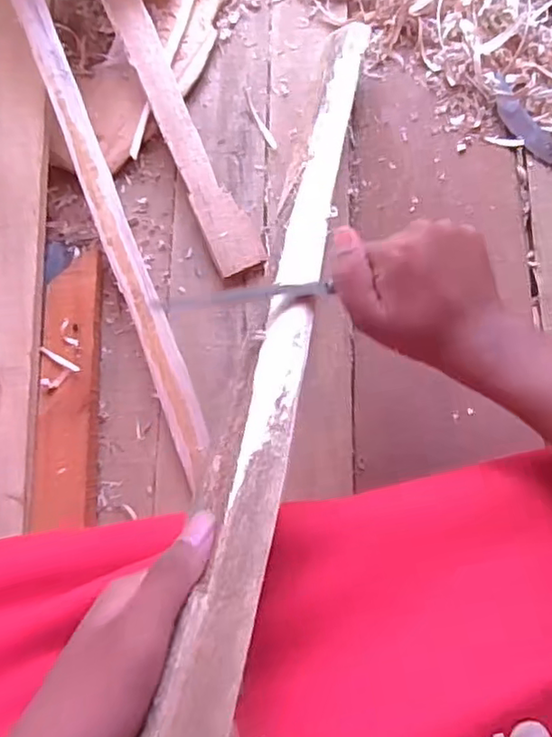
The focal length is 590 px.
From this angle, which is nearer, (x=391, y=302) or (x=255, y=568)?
(x=255, y=568)

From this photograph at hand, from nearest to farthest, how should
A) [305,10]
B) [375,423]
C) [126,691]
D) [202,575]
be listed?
[126,691]
[202,575]
[375,423]
[305,10]

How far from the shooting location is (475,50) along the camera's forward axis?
21.75 inches

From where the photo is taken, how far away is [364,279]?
35.7 centimetres

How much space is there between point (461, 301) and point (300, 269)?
11.0 centimetres

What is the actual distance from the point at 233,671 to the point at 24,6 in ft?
1.83

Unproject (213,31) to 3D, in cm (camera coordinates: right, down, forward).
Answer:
(-6.7, -36.4, 60.9)

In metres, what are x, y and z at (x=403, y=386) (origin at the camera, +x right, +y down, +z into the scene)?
(0.119, 0.015, 0.542)

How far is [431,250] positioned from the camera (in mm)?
346

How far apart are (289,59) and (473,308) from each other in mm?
409

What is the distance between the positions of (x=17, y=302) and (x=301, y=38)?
0.40 m

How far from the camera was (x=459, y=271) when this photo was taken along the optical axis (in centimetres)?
35.0

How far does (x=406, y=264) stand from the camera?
0.34 m

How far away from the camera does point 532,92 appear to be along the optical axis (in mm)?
556

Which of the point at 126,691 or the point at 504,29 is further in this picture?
the point at 504,29

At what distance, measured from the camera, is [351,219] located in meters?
0.57

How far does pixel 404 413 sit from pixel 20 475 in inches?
12.98

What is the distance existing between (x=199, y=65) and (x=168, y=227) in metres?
0.18

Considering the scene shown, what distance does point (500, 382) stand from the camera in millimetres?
349

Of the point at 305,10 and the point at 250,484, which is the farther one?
the point at 305,10

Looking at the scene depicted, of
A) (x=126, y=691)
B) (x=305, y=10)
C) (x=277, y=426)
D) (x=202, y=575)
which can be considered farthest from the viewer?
(x=305, y=10)

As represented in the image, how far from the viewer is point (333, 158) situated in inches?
17.49

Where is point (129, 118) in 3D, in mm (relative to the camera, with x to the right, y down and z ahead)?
(-148, -255, 595)
